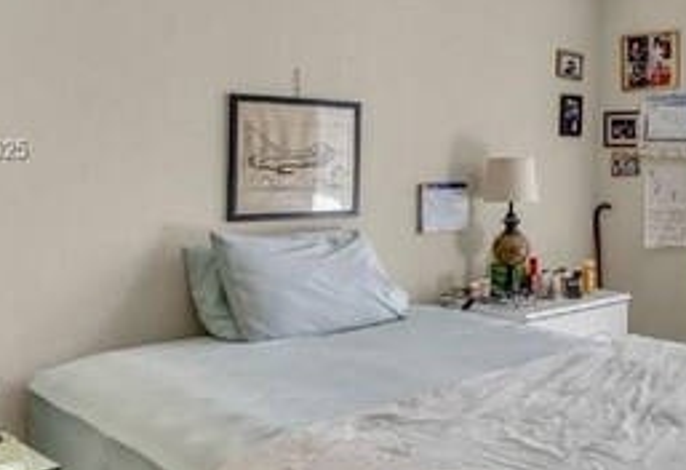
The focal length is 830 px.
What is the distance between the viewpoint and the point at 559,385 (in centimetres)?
225

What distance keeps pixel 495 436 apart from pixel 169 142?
167 centimetres

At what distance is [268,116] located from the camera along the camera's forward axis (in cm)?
324

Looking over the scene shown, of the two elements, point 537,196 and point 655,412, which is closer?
point 655,412

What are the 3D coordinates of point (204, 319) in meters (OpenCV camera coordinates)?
(-0.43, 0.27, 3.02)

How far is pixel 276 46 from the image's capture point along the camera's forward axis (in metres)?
3.25

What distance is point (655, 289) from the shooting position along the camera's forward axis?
420 centimetres

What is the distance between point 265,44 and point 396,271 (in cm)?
111

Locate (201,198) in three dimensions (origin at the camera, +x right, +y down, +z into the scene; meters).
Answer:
(-0.47, -0.14, 3.16)

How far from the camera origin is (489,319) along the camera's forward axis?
329 cm

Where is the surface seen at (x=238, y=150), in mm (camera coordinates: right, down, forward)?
(-351, -314, 3193)

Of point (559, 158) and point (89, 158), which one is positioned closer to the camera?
point (89, 158)

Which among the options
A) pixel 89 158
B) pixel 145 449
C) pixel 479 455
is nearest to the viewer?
pixel 479 455

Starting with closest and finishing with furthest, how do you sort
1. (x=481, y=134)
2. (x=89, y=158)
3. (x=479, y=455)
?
(x=479, y=455) → (x=89, y=158) → (x=481, y=134)

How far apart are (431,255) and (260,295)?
3.52 feet

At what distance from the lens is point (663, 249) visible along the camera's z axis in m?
4.15

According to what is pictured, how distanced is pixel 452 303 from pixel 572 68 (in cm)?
148

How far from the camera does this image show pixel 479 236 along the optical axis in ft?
12.9

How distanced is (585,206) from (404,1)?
5.32ft

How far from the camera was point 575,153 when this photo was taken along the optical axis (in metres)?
4.34

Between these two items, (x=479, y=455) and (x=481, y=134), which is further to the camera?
(x=481, y=134)

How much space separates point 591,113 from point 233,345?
2476 millimetres

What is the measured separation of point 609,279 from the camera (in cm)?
444
